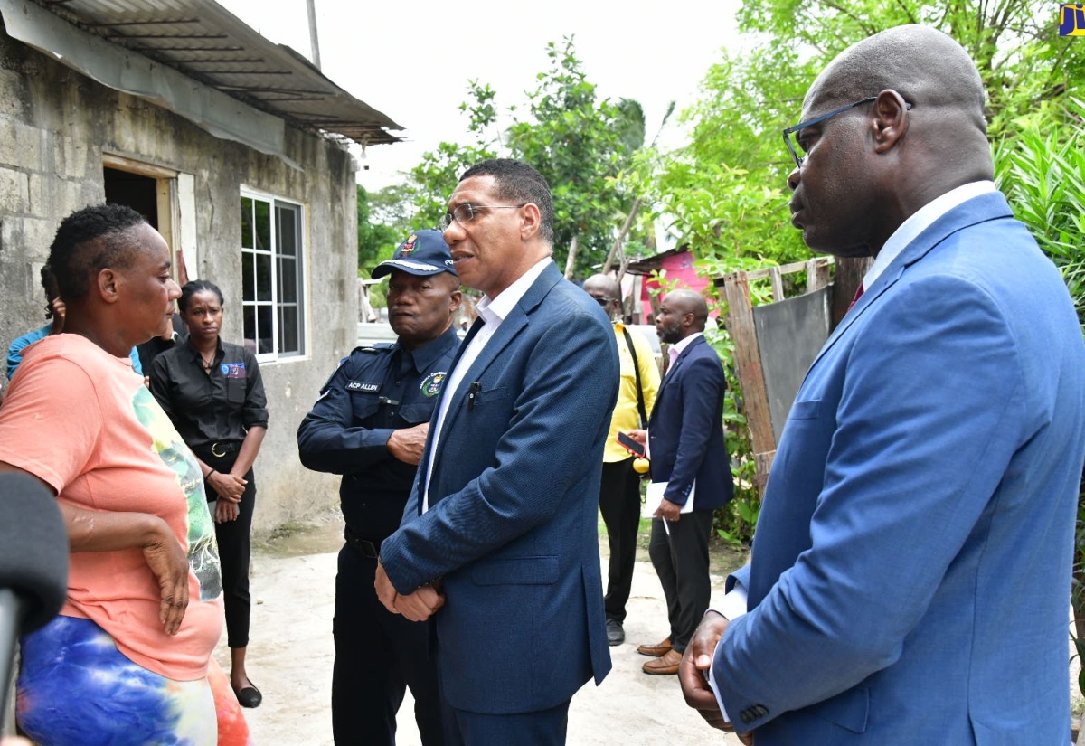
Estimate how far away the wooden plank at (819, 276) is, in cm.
558.6
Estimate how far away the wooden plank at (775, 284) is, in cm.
595.5
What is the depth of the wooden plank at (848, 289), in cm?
464.1
